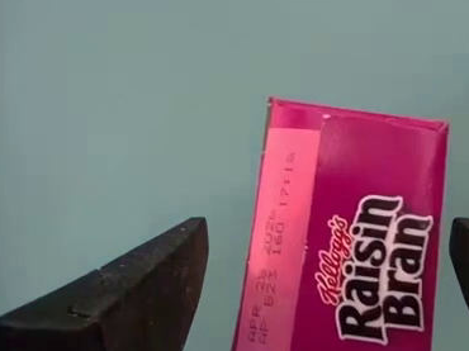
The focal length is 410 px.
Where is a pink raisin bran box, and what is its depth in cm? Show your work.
Location: (334, 323)
Edge pixels: (251, 243), (436, 268)
Size in pixels = sqrt((436 - 251)^2 + (268 - 243)^2) = 187 px
Physical size: about 3.8 cm
Depth = focal length * physical size / size in pixels = 410 * 3.8 / 187 = 8.3 cm
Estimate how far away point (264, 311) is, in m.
0.082
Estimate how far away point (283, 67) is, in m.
0.219
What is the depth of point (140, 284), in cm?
7.0
